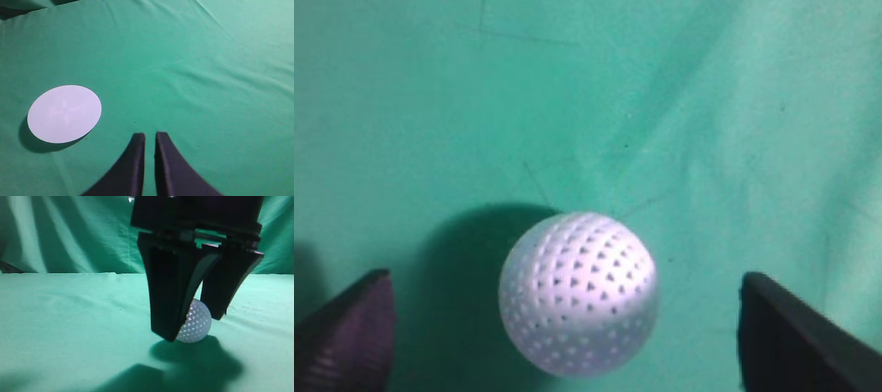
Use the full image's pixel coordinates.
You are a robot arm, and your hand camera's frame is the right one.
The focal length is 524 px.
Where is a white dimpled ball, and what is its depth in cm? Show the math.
Pixel: (580, 294)
Opposite edges: (578, 212), (578, 375)
Size in pixels = 375 - 212 = 163 px
True size ≈ 3.7 cm
Distance = focal length · true size / size in pixels = 524 · 3.7 / 163 = 11.9 cm
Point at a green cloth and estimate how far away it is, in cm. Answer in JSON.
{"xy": [545, 44], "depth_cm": 15.3}
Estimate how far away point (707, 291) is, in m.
0.156
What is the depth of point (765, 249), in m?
0.155
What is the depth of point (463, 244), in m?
0.156
